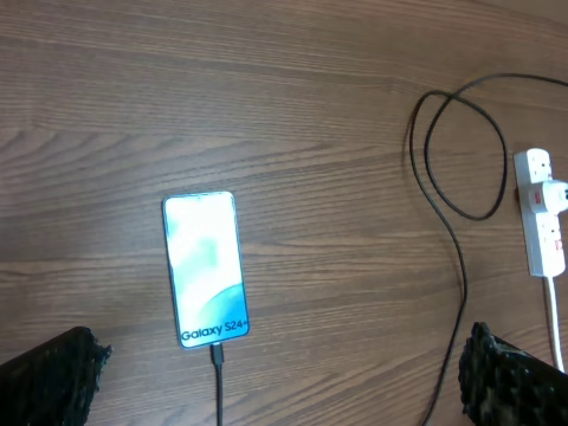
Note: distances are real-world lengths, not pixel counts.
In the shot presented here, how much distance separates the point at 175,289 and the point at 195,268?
2.9 cm

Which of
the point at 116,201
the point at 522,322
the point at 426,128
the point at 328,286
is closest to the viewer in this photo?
the point at 116,201

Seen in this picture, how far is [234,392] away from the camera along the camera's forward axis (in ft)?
1.359

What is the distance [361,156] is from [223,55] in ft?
0.704

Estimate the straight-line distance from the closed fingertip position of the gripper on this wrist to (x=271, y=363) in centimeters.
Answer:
36.6

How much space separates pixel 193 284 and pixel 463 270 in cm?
39.1

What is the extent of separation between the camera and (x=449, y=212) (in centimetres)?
56.4

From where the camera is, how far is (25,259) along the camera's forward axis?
35.1cm

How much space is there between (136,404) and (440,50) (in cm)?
62.3

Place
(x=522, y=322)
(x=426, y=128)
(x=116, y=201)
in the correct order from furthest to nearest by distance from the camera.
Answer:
(x=522, y=322) > (x=426, y=128) > (x=116, y=201)

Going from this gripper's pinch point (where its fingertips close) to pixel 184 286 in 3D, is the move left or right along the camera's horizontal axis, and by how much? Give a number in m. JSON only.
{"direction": "left", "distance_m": 0.103}

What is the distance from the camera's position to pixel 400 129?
1.779 feet

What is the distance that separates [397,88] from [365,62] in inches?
2.38

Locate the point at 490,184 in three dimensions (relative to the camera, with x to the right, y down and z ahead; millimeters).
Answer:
(327, -46, 605)

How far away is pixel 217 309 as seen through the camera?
407mm

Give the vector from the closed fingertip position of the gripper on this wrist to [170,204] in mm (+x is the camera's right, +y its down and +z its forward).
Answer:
(-116, -43, 303)

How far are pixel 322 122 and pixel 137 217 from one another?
252 millimetres

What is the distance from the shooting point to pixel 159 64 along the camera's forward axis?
1.365ft

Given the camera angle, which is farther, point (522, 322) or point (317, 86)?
point (522, 322)

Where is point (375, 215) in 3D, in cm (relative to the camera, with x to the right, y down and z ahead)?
(12.1, 0.4, 51.0)

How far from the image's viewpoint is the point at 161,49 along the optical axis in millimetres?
419

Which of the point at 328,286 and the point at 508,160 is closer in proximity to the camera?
the point at 328,286

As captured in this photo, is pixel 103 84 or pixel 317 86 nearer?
pixel 103 84

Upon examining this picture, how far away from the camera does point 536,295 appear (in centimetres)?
62.5

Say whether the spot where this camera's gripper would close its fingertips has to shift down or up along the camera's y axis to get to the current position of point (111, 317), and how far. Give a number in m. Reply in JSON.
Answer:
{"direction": "down", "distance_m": 0.068}

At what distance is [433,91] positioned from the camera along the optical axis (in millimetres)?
574

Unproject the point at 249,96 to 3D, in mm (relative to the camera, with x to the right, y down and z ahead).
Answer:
(-41, -137, 455)
